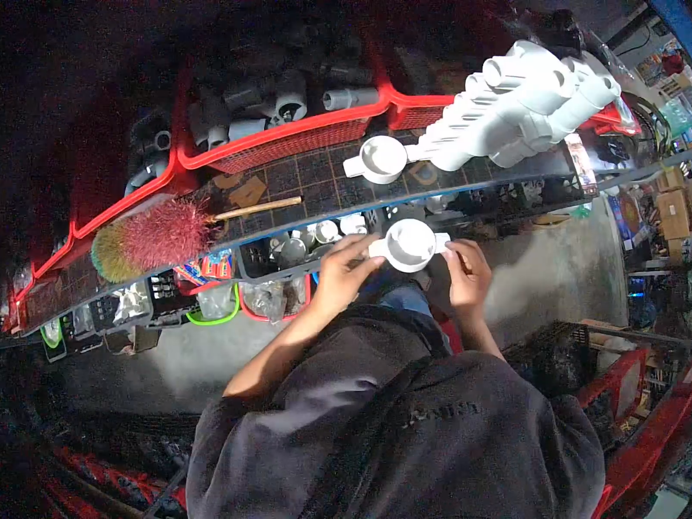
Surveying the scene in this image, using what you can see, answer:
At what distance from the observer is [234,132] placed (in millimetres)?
279

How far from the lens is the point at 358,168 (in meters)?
0.359

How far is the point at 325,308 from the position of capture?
1.095 feet

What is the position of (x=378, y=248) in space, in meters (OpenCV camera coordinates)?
(0.042, -0.015, 0.345)

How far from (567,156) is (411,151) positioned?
358mm

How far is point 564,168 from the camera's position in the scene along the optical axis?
0.374m

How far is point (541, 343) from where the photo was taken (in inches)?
39.48

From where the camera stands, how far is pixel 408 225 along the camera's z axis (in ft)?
1.152

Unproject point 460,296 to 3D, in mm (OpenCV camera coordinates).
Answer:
(151, 49, 328)

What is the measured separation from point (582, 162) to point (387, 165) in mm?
436

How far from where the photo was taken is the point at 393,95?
26.3 cm

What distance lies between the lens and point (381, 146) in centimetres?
36.8

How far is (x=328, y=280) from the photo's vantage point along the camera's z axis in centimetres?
33.2

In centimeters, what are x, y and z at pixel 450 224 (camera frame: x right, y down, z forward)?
(31.6, -10.8, 76.3)

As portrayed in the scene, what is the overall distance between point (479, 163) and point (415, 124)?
129 mm
